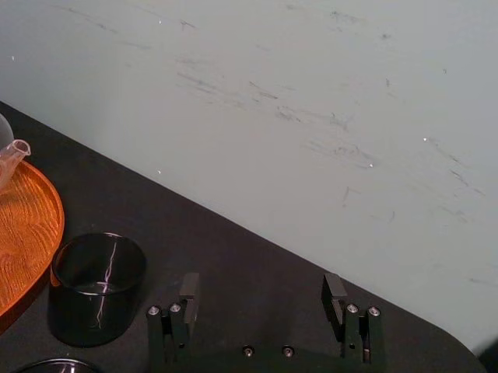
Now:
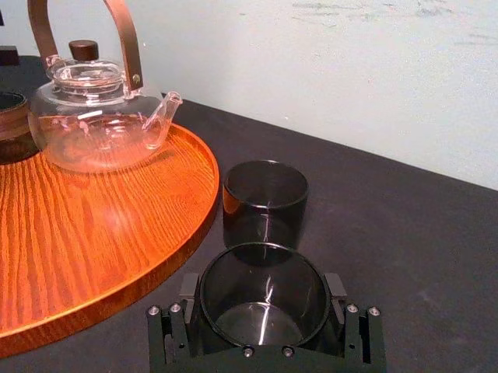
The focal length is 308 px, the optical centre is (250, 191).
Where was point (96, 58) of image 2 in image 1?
out of view
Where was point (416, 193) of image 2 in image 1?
[260, 266]
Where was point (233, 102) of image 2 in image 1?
[108, 145]
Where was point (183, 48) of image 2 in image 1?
[59, 77]
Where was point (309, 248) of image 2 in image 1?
[142, 325]
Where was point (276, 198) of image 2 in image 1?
[117, 271]
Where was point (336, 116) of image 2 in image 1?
[205, 181]
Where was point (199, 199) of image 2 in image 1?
[31, 261]
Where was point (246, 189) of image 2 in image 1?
[84, 261]
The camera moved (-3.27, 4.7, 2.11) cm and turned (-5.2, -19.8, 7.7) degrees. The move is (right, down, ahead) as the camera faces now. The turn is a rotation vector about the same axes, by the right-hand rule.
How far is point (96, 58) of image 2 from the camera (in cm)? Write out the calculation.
In image 1: out of view, so can't triangulate
Depth by eye: about 31.3 cm
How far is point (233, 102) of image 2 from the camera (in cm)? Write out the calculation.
In image 1: (108, 145)
Lens distortion: small
Corrected for the turn = (108, 145) rotated by (5.2, 19.8, -7.7) degrees = (216, 133)
Parallax in y = 133 - 102 = 31 px
Pixels from centre = 133 - 191 = -58 px
Depth = (focal length * move down - pixels from centre * move ahead) / parallax = (308 * 4.7 - (-58) * 2.11) / 31 = (1447.6 - (-122.38)) / 31 = 1569.98 / 31 = 50.6 cm
